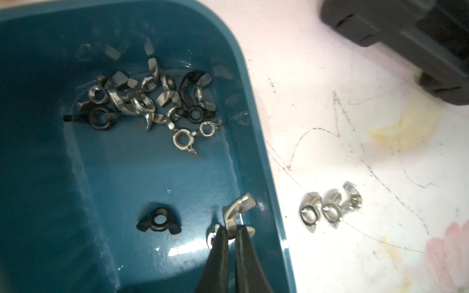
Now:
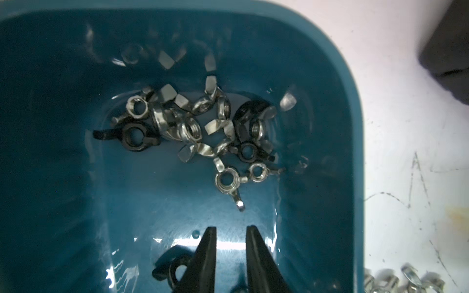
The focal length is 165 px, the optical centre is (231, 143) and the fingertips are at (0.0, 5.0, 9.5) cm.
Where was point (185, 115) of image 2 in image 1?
[136, 92]
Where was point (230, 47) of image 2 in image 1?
[162, 33]
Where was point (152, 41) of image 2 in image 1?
[97, 38]
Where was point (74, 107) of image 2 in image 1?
[44, 99]
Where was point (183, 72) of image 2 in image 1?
[130, 60]
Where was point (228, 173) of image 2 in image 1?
[183, 133]
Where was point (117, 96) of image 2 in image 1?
[79, 87]
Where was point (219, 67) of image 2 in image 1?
[156, 50]
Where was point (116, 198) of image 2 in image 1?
[95, 172]
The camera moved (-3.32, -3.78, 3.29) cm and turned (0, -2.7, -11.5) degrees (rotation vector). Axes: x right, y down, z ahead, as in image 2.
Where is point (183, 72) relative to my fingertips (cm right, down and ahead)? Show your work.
In image 1: (130, 60)
Lens distortion: small
With the camera's turn undone = (130, 60) rotated by (0, 2.7, 11.5) degrees = (158, 45)
Shift in y = 45 − 72 = -27 px
Pixels from centre = 45 − 143 = -98 px
Depth = (focal length × move down − pixels from centre × move ahead) / shift = (165 × (-3.78) − (-98) × 3.29) / (-27) = (-623.7 − (-322.42)) / (-27) = -301.28 / (-27) = 11.2 cm
Right of the camera ≈ -3.3 cm
Down from the camera ≈ -4.5 cm
From the fingertips = (right, down, depth) − fingertips = (-3.3, -4.5, 11.2) − (0.0, 5.0, 9.5) = (-3.3, -9.5, 1.7) cm
Would closing now pinch that exact spot? no
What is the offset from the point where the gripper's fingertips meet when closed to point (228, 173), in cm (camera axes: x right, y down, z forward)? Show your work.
In image 1: (183, 133)
Lens distortion: small
With the camera's turn undone = (183, 133) rotated by (0, 2.7, 11.5) degrees = (194, 125)
Shift in y = 125 − 173 = -48 px
Pixels from centre = 125 − 143 = -18 px
Depth = (focal length × move down − pixels from centre × move ahead) / shift = (165 × (-3.78) − (-18) × 3.29) / (-48) = (-623.7 − (-59.22)) / (-48) = -564.48 / (-48) = 11.8 cm
Right of the camera = (x − centre x) × depth / focal length = (228 − 231) × 11.8 / 165 = -0.2 cm
Down from the camera = (y − centre y) × depth / focal length = (173 − 143) × 11.8 / 165 = 2.1 cm
From the fingertips = (right, down, depth) − fingertips = (-0.2, 2.1, 11.8) − (0.0, 5.0, 9.5) = (-0.2, -2.9, 2.3) cm
Would closing now pinch that exact spot? no
